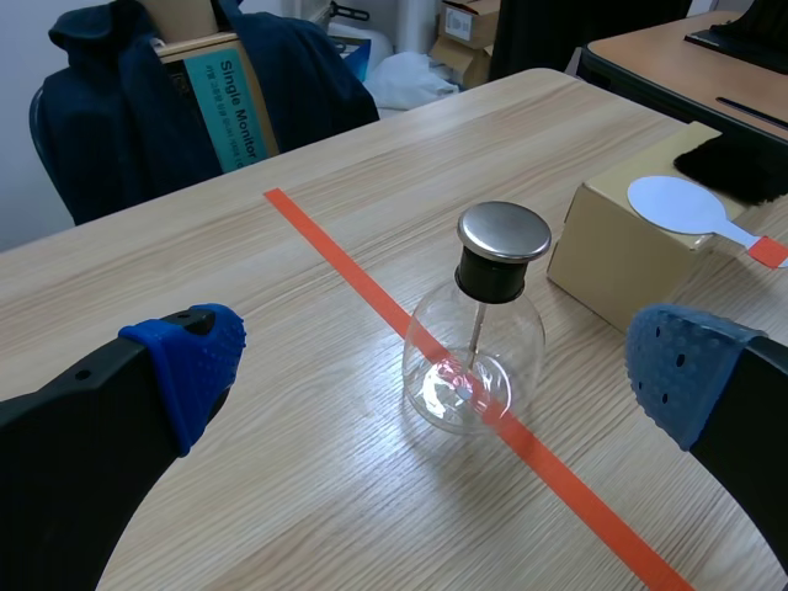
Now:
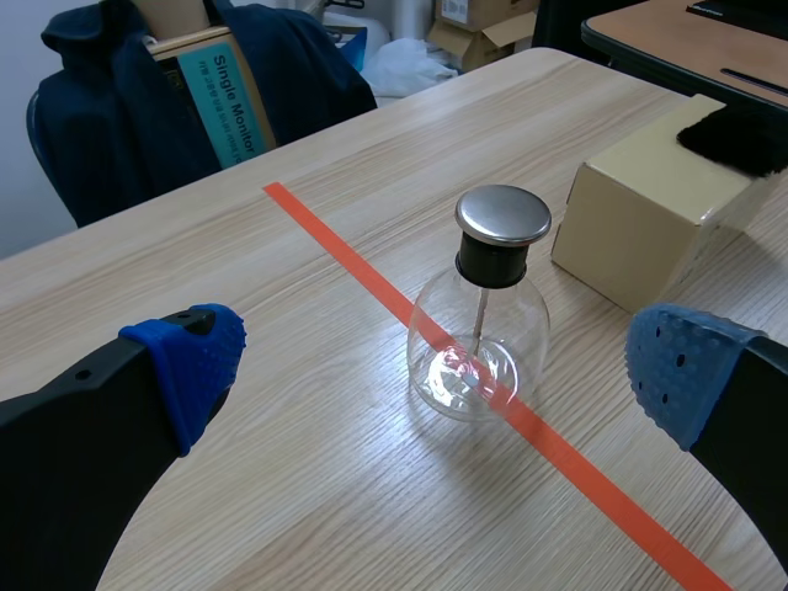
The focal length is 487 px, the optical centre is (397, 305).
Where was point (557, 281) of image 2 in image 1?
[552, 298]
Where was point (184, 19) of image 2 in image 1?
[192, 23]
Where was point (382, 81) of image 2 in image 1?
[384, 93]
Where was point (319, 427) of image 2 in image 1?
[311, 435]
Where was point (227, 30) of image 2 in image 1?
[235, 36]
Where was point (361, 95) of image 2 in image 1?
[364, 106]
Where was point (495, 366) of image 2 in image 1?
[489, 380]
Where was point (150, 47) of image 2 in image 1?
[158, 49]
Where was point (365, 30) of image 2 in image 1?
[368, 42]
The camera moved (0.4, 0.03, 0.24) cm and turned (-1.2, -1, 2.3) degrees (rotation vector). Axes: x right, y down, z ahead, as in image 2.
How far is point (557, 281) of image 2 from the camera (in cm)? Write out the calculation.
In image 1: (552, 298)
Lens distortion: small
With the camera's turn undone = (552, 298) rotated by (1.2, 1, -2.3) degrees = (561, 281)
Shift in x = 561 − 557 = 4 px, too small to triangulate
Depth ≈ 42.5 cm
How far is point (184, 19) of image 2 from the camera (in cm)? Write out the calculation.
In image 1: (192, 23)
Lens distortion: small
With the camera's turn undone = (192, 23) rotated by (1.2, 1, -2.3) degrees = (188, 20)
Shift in x = 188 − 184 = 4 px, too small to triangulate
Depth ≈ 53.9 cm
